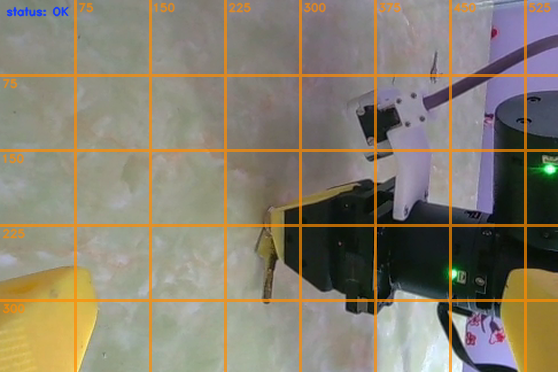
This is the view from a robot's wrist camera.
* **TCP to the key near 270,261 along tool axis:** 0.174m.
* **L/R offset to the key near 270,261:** 0.021m left.
